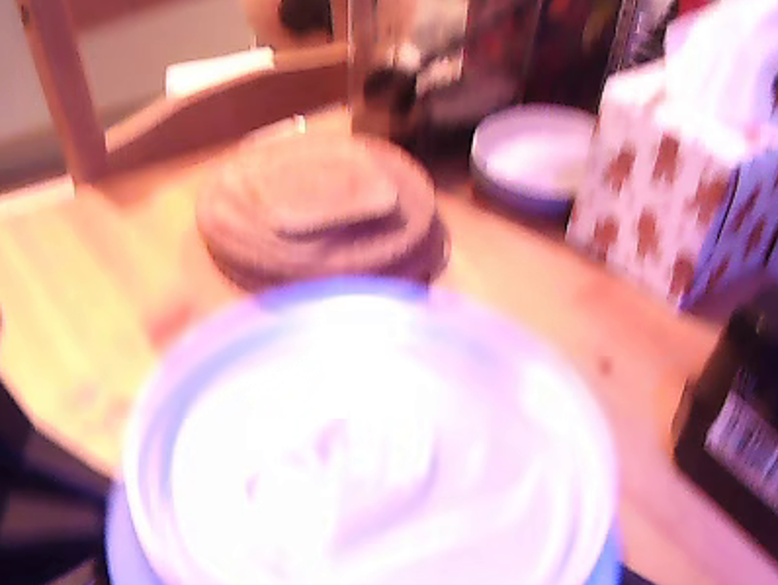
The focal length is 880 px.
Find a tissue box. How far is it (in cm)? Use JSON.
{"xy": [685, 196], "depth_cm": 58.0}
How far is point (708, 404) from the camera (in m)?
0.489
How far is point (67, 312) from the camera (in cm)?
63.3
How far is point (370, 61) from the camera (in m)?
0.814
